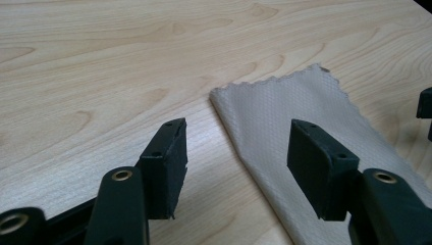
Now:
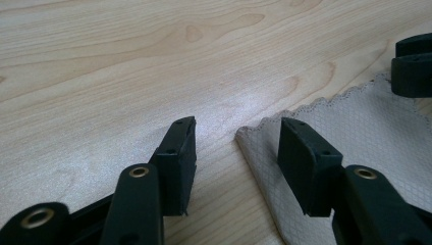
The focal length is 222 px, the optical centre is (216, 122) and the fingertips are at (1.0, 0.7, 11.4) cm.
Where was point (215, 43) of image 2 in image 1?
[195, 36]
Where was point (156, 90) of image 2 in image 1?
[150, 64]
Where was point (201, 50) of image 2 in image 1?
[184, 40]
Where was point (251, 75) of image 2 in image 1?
[221, 59]
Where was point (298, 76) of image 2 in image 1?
[256, 62]
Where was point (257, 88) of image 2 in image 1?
[226, 68]
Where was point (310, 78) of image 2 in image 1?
[265, 64]
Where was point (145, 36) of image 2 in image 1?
[141, 28]
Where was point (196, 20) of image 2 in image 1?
[180, 20]
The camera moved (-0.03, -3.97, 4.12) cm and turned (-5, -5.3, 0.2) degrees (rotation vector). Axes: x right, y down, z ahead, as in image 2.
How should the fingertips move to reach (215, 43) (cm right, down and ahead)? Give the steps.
Match in image 1: (195, 36)
Lens distortion: small
Corrected for the turn = (195, 36) rotated by (5, 5.3, -0.2) degrees = (215, 13)
Parallax in y = 13 − 43 = -30 px
Pixels from centre = 13 − 122 = -109 px
Depth = (focal length × move down − pixels from centre × move ahead) / parallax = (222 × (-3.97) − (-109) × 4.12) / (-30) = (-881.34 − (-449.08)) / (-30) = -432.26 / (-30) = 14.4 cm
Right of the camera = (x − centre x) × depth / focal length = (215 − 216) × 14.4 / 222 = -0.1 cm
Down from the camera = (y − centre y) × depth / focal length = (43 − 122) × 14.4 / 222 = -5.1 cm
Offset = (right, down, depth) − fingertips = (-0.1, -5.1, 14.4) − (1.0, 0.7, 11.4) = (-1.1, -5.8, 3.0) cm
Would closing now pinch that exact spot? no
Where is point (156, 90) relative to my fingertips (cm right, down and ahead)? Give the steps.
Match in image 1: (150, 64)
Lens distortion: small
Corrected for the turn = (150, 64) rotated by (5, 5.3, -0.2) degrees = (170, 45)
Parallax in y = 45 − 90 = -45 px
Pixels from centre = 45 − 122 = -77 px
Depth = (focal length × move down − pixels from centre × move ahead) / parallax = (222 × (-3.97) − (-77) × 4.12) / (-45) = (-881.34 − (-317.24)) / (-45) = -564.1 / (-45) = 12.5 cm
Right of the camera = (x − centre x) × depth / focal length = (156 − 216) × 12.5 / 222 = -3.4 cm
Down from the camera = (y − centre y) × depth / focal length = (90 − 122) × 12.5 / 222 = -1.8 cm
Offset = (right, down, depth) − fingertips = (-3.4, -1.8, 12.5) − (1.0, 0.7, 11.4) = (-4.4, -2.5, 1.1) cm
Would closing now pinch that exact spot? no
